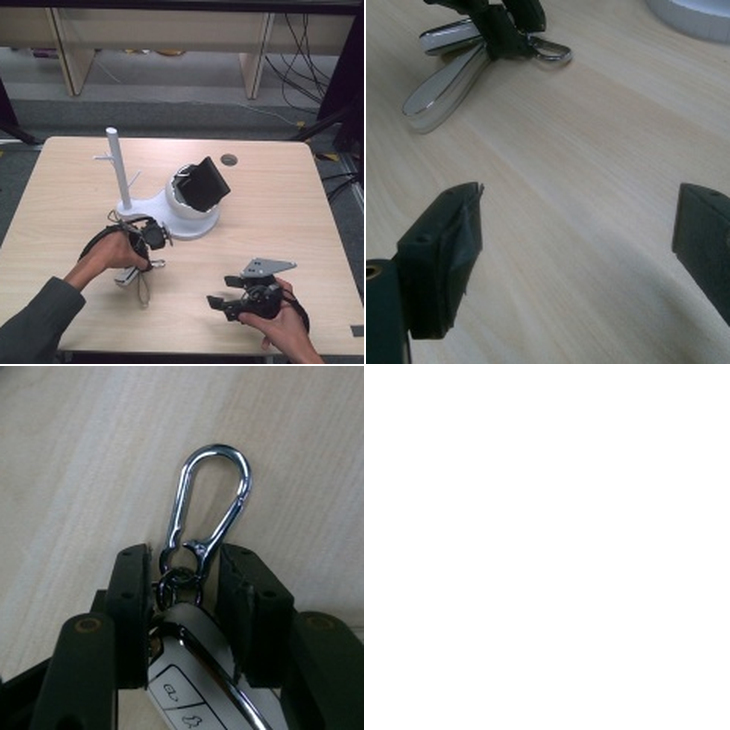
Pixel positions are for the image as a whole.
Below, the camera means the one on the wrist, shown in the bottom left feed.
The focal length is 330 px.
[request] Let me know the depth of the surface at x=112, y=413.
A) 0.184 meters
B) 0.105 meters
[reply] B
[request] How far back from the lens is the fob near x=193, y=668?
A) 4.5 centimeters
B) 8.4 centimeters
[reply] B
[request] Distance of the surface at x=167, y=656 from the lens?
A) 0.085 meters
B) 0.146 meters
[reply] A
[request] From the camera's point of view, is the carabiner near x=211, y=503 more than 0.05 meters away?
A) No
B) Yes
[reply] B
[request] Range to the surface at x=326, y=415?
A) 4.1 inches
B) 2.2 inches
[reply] A
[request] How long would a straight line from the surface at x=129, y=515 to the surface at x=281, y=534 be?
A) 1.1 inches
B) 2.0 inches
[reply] B
